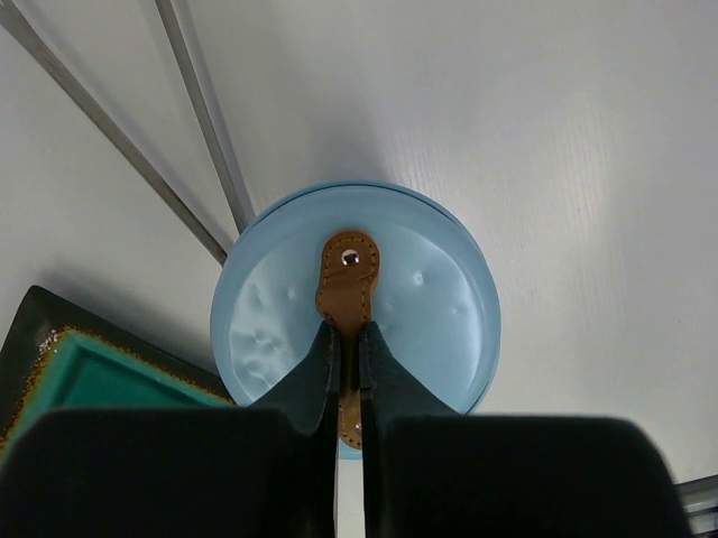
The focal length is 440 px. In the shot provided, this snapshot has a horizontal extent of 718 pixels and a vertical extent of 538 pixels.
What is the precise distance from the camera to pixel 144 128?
0.968 feet

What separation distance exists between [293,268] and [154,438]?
0.12 metres

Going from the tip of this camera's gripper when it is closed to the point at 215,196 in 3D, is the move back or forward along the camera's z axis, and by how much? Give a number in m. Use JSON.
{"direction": "forward", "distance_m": 0.162}

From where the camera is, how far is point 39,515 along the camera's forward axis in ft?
0.10

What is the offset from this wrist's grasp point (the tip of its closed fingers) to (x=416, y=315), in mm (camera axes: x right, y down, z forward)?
(21, -5, 3)

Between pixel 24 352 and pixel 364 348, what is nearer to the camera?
pixel 364 348

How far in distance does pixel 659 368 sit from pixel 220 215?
379 millimetres

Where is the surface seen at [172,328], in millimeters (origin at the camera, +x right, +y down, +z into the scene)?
(-148, 44, 341)

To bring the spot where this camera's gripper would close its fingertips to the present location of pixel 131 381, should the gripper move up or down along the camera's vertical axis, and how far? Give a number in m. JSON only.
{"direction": "down", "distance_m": 0.067}

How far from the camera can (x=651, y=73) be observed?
0.968 feet

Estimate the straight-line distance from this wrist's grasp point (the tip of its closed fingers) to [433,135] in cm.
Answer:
19.9

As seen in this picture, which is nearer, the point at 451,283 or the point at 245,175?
the point at 451,283

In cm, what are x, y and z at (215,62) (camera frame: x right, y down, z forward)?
(-9.5, -13.8, 28.4)

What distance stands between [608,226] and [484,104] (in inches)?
5.27

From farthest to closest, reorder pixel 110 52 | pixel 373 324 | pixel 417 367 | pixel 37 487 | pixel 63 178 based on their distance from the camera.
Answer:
pixel 63 178 → pixel 110 52 → pixel 417 367 → pixel 373 324 → pixel 37 487

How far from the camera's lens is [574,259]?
33.5cm

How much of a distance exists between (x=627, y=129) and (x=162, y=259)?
0.35 meters

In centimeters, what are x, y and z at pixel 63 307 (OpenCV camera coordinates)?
(-21.0, 2.4, 30.6)

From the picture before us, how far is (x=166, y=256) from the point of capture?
1.059ft

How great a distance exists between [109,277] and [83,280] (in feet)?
0.07

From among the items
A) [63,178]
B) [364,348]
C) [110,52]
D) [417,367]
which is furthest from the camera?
[63,178]

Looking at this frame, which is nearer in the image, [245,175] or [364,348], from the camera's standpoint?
[364,348]

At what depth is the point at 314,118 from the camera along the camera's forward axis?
297 mm

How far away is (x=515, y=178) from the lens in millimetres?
315

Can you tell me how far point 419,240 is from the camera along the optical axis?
0.15 meters

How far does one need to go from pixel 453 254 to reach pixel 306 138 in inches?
7.42

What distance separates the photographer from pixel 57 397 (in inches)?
13.51
